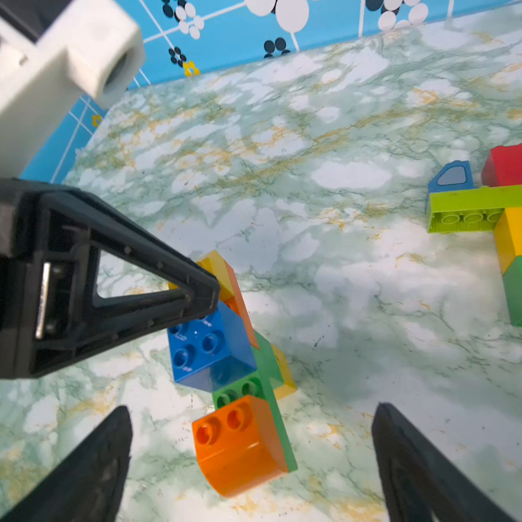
Lining my fingers up with the blue brick @ (212, 356) takes a sideways move of 1.6 cm left.
The fingertips would draw even with the blue brick @ (212, 356) after a forward move of 4.1 cm.
The axial distance from the jaws to the orange brick @ (241, 459) is 1.3 cm.
The TCP must translate sideways to align with the orange brick @ (241, 459), by 0.2 cm left.
